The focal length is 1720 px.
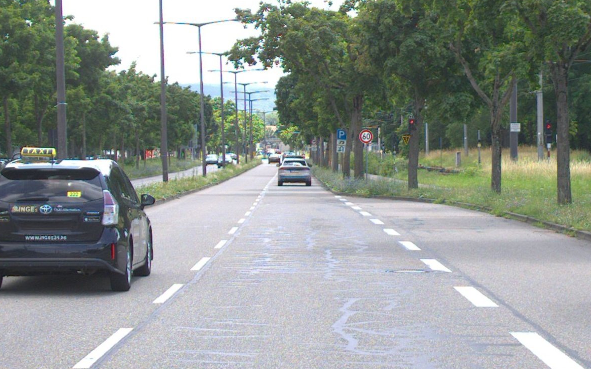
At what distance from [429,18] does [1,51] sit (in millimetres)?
16898

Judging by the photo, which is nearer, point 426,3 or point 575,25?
point 575,25

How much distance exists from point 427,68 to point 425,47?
3.17m

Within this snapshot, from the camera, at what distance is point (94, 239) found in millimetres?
18910

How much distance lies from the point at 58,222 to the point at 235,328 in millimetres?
3568

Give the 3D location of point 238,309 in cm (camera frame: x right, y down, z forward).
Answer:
(-60, 130, 1807)

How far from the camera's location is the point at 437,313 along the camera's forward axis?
17.5 m

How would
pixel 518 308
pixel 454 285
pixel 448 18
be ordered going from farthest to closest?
pixel 448 18
pixel 454 285
pixel 518 308

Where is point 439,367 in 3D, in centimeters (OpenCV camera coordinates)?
(107, 136, 1286)

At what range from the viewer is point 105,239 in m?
18.9

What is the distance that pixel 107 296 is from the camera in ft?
63.2

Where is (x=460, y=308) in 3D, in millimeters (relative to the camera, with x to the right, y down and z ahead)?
(1749, 1312, 18247)

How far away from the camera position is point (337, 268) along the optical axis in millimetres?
24563

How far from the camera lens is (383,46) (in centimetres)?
6673

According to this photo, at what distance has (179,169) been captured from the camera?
74.7m

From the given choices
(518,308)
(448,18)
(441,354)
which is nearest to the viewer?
(441,354)

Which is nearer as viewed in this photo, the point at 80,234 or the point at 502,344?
the point at 502,344

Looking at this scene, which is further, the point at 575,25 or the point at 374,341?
the point at 575,25

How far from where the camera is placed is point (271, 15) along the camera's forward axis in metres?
79.7

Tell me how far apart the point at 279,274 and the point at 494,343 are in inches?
352

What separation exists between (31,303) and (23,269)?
1.57 ft

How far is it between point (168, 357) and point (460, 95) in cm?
5378

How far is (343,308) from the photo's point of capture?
18.2m
